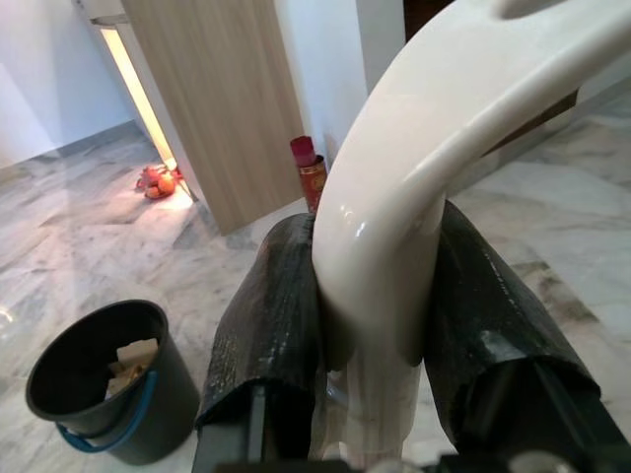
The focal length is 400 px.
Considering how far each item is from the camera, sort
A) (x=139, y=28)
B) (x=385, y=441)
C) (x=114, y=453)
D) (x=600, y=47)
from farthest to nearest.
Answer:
(x=139, y=28) > (x=114, y=453) > (x=385, y=441) > (x=600, y=47)

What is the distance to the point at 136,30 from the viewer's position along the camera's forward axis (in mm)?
1128

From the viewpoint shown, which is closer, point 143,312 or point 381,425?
point 381,425

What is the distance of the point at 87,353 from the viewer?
0.925 meters

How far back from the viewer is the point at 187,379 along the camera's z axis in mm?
928

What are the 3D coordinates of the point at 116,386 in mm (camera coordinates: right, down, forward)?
(-462, 365, 923)

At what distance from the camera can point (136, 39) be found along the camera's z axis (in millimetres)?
1147

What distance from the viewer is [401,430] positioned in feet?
0.320

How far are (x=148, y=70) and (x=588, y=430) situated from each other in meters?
1.374

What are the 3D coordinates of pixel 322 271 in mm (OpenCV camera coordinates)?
(1, 7, 65)

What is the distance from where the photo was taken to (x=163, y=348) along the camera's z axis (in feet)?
2.734

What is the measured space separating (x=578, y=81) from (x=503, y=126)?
0.58 inches

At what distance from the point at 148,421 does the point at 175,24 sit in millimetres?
1063

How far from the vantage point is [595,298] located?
970 millimetres

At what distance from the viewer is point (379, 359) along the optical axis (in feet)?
0.239

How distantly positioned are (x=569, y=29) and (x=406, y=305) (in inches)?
2.36

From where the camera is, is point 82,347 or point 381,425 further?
point 82,347

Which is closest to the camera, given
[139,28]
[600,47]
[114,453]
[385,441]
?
[600,47]

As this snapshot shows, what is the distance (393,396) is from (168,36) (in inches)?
52.25

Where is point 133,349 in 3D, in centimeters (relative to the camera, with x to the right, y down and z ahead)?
(-44.3, 29.1, 96.5)

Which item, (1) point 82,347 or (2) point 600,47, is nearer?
(2) point 600,47

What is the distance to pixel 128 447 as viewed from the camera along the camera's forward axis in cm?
84.6
